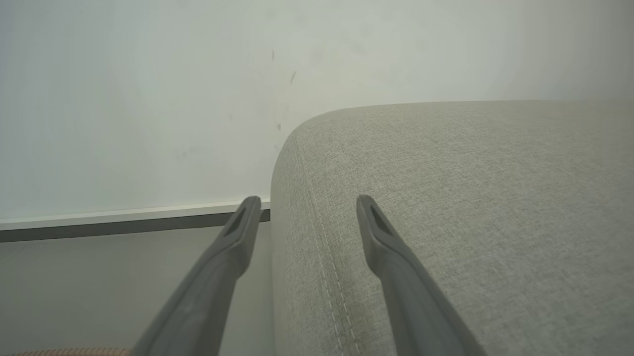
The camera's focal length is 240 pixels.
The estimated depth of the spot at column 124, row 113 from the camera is 41.7cm.
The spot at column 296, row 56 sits 40.3cm from the camera.
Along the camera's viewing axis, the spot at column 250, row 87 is 42.1cm out.
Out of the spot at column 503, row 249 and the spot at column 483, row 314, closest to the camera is the spot at column 483, row 314.
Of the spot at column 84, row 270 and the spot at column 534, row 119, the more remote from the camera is the spot at column 84, row 270.
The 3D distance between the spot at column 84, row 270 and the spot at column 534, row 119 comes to 78.1cm.
